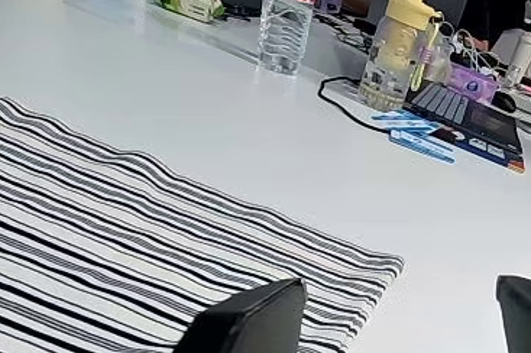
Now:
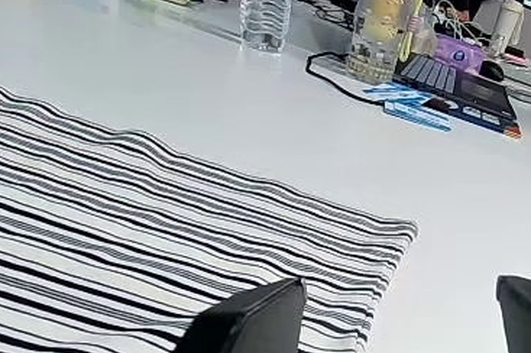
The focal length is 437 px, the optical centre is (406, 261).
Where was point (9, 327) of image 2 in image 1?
out of view
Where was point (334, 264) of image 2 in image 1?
[316, 296]
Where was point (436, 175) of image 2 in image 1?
[432, 209]
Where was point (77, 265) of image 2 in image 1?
[61, 287]
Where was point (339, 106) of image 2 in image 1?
[345, 132]
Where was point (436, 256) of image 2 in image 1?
[419, 294]
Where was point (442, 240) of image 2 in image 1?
[428, 277]
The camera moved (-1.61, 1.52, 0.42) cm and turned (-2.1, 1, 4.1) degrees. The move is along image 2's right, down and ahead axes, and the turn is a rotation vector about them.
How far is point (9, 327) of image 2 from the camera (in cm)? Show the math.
Same point in image 1: out of view, so can't triangulate
Estimated depth ≈ 17.4 cm
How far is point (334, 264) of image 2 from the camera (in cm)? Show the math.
Same point in image 1: (316, 296)
Lens distortion: small
Without the rotation = (316, 296) rotated by (2.1, -1, -4.1) degrees = (310, 287)
Parallax in x = 310 - 334 = -24 px
Pixels from centre = 310 - 406 = -96 px
Depth = (focal length × move right - pixels from centre × move ahead) / parallax = (437 × (-1.61) - (-96) × 0.42) / (-24) = (-703.57 - (-40.32)) / (-24) = -663.25 / (-24) = 27.6 cm
